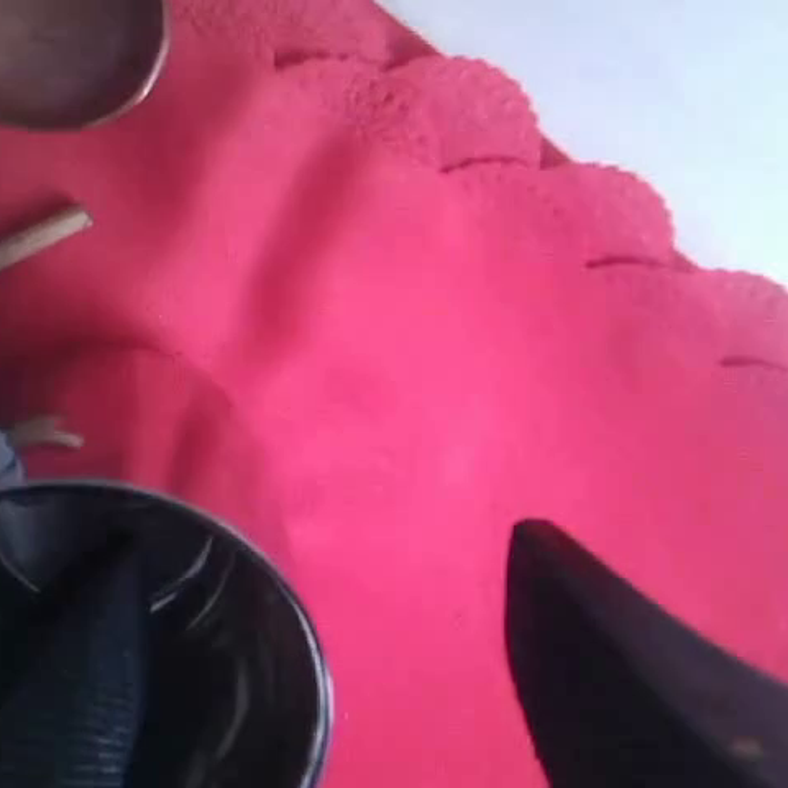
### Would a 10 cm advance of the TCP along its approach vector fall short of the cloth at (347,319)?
no

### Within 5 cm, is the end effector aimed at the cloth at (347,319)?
yes

